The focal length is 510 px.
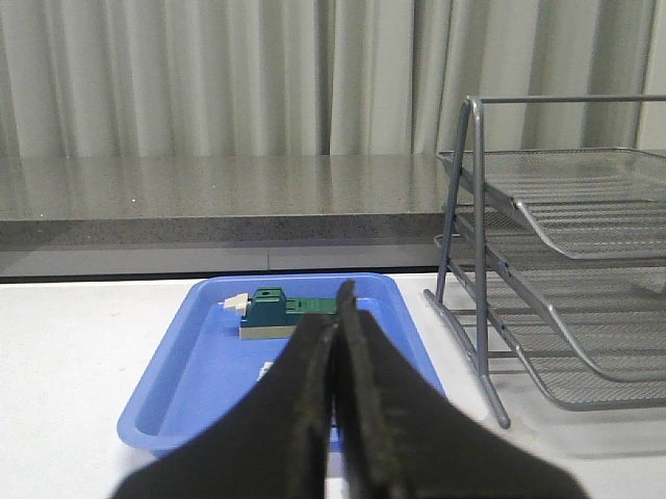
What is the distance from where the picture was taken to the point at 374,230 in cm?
75.0

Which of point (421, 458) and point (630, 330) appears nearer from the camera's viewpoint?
point (421, 458)

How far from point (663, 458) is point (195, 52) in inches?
43.93

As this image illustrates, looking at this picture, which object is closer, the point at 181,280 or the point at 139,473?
the point at 139,473

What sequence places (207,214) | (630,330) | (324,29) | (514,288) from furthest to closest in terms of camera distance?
(324,29) > (207,214) > (630,330) > (514,288)

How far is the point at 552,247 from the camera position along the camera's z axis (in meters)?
0.379

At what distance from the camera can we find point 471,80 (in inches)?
50.21

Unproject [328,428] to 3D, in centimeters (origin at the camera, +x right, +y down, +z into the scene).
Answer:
(-0.1, 3.8, 9.7)

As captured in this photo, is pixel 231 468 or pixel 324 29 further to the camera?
pixel 324 29

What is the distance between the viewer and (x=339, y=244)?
75.8cm

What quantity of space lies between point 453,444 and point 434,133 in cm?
126.1

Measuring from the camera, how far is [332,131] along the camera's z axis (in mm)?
1261

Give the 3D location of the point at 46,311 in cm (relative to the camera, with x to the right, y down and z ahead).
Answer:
(-36.9, 10.9, 66.1)

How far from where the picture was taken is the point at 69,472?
15.40 inches

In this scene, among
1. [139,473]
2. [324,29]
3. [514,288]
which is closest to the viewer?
[139,473]

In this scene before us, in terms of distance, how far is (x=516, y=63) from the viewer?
1.238 meters

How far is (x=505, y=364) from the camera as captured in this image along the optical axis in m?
0.528

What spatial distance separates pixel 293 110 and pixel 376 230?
603mm

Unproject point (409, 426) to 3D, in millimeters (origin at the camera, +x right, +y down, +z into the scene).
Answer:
(10, 27, 70)

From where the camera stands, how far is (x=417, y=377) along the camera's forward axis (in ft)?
0.281

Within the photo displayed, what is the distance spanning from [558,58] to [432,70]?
33.0 centimetres

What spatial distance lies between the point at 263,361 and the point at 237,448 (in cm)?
48.4

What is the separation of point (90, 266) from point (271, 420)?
76.7 cm
